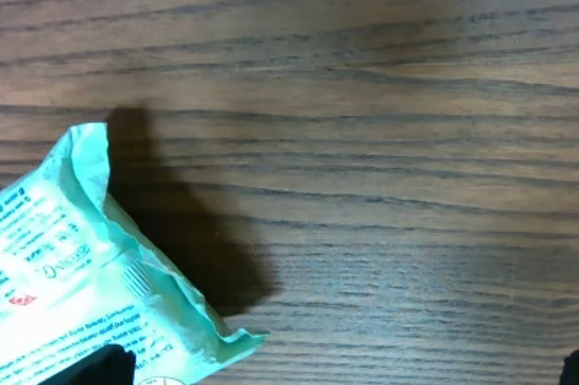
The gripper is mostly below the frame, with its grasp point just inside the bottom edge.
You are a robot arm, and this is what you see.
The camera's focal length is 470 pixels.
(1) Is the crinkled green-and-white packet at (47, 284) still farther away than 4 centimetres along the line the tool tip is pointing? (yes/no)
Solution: no
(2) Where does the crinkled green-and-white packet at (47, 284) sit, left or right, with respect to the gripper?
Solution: left
